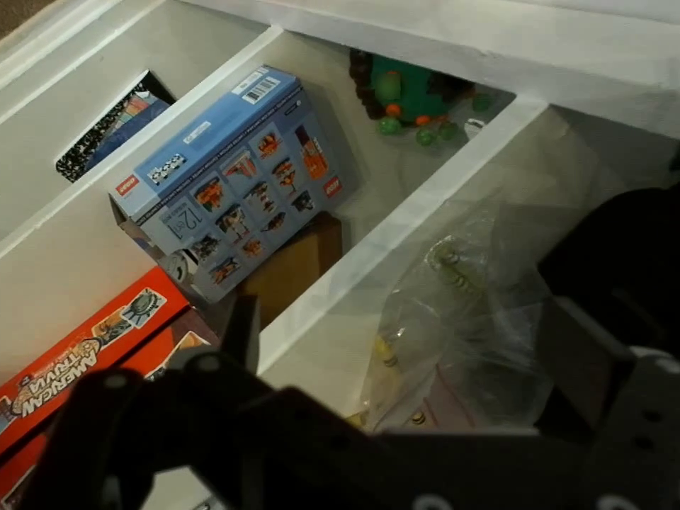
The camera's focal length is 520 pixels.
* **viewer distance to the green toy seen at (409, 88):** 0.553 m
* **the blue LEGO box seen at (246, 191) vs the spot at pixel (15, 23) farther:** the spot at pixel (15, 23)
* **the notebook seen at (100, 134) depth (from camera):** 0.690 m
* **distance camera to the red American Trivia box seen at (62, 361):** 0.469 m
